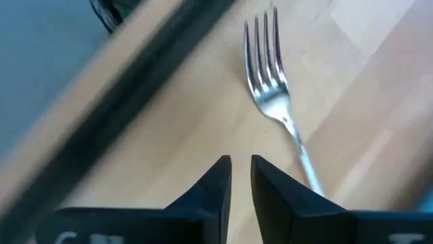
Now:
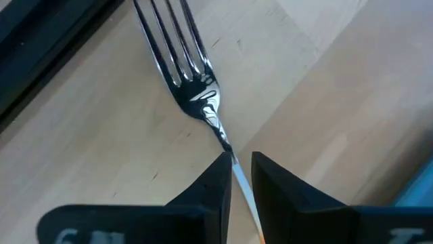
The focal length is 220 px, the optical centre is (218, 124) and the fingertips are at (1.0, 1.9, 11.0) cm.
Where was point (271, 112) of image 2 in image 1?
[329, 111]
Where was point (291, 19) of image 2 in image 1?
[344, 32]
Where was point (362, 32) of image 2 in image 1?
[401, 40]
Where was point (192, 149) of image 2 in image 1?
[267, 143]
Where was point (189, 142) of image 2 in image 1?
[265, 137]
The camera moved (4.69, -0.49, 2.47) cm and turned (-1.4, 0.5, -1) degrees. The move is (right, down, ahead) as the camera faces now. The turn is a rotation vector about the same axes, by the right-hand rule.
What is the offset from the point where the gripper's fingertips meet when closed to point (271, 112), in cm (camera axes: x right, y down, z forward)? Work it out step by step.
In image 1: (329, 111)
Lens distortion: small
With the camera's turn undone = (329, 111) rotated by (1.4, -0.5, 1) degrees = (327, 108)
Disparity in x = 327 - 271 = 56 px
Pixels from centre = 327 - 218 = 109 px
Depth = (focal length * move right - pixels from centre * move ahead) / disparity = (220 * 4.69 - 109 * 2.47) / 56 = (1031.8 - 269.23) / 56 = 762.57 / 56 = 13.6 cm
Right of the camera = (x - centre x) * depth / focal length = (271 - 218) * 13.6 / 220 = 3.3 cm
Down from the camera = (y - centre y) * depth / focal length = (112 - 124) * 13.6 / 220 = -0.7 cm
Offset = (right, down, depth) - fingertips = (3.3, -0.7, 13.6) - (1.0, 1.9, 11.0) = (2.3, -2.6, 2.6) cm
Between the fingers? no
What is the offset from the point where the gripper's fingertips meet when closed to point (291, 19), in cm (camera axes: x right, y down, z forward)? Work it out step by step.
In image 1: (344, 32)
Lens distortion: small
With the camera's turn undone = (344, 32) rotated by (1.4, -0.5, 1) degrees = (344, 28)
Disparity in x = 344 - 291 = 53 px
Pixels from centre = 344 - 218 = 126 px
Depth = (focal length * move right - pixels from centre * move ahead) / disparity = (220 * 4.69 - 126 * 2.47) / 53 = (1031.8 - 311.22) / 53 = 720.58 / 53 = 13.6 cm
Right of the camera = (x - centre x) * depth / focal length = (291 - 218) * 13.6 / 220 = 4.5 cm
Down from the camera = (y - centre y) * depth / focal length = (19 - 124) * 13.6 / 220 = -6.5 cm
Offset = (right, down, depth) - fingertips = (4.5, -6.5, 13.6) - (1.0, 1.9, 11.0) = (3.5, -8.4, 2.6) cm
Between the fingers? no
